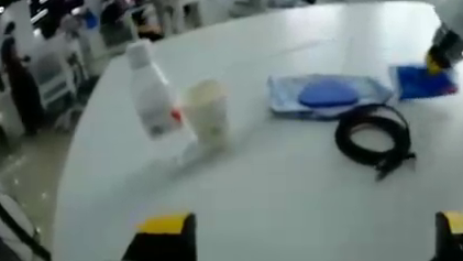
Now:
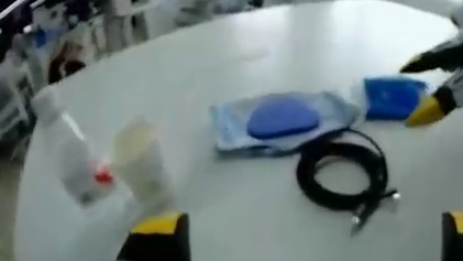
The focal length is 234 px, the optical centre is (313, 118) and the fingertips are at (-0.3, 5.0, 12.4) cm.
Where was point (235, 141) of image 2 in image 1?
[287, 106]
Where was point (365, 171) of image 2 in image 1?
[391, 136]
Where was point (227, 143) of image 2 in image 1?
[280, 107]
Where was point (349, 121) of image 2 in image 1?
[384, 100]
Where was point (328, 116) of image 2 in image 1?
[366, 94]
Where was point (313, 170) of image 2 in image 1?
[349, 132]
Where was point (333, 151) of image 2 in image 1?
[367, 121]
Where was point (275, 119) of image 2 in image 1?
[322, 93]
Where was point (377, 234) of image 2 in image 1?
[397, 187]
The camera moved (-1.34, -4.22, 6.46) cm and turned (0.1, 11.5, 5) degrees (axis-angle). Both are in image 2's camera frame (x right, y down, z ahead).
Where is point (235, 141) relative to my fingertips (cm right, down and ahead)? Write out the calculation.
In image 1: (287, 106)
Lens distortion: small
Corrected for the turn = (287, 106) rotated by (-0.1, -11.5, -5) degrees = (237, 110)
Disparity in y = 110 - 141 = -31 px
Pixels from centre = 110 - 118 = -8 px
Depth = (focal length × move down - pixels from centre × move ahead) / disparity = (234 × (-4.22) - (-8) × 6.46) / (-31) = (-987.48 - (-51.68)) / (-31) = -935.8 / (-31) = 30.2 cm
Right of the camera ≈ -10.5 cm
Down from the camera ≈ 3.1 cm
Offset = (right, down, depth) - fingertips = (-10.5, 3.1, 30.2) - (-0.3, 5.0, 12.4) = (-10.2, -1.9, 17.8) cm
Would the fingertips close on that exact spot? no
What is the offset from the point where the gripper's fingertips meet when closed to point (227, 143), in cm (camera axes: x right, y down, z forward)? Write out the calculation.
In image 1: (280, 107)
Lens distortion: small
Corrected for the turn = (280, 107) rotated by (-0.1, -11.5, -5) degrees = (229, 112)
Disparity in y = 112 - 143 = -31 px
Pixels from centre = 112 - 118 = -6 px
Depth = (focal length × move down - pixels from centre × move ahead) / disparity = (234 × (-4.22) - (-6) × 6.46) / (-31) = (-987.48 - (-38.76)) / (-31) = -948.72 / (-31) = 30.6 cm
Right of the camera ≈ -11.8 cm
Down from the camera ≈ 3.5 cm
Offset = (right, down, depth) - fingertips = (-11.8, 3.5, 30.6) - (-0.3, 5.0, 12.4) = (-11.5, -1.5, 18.2) cm
Would the fingertips close on that exact spot? no
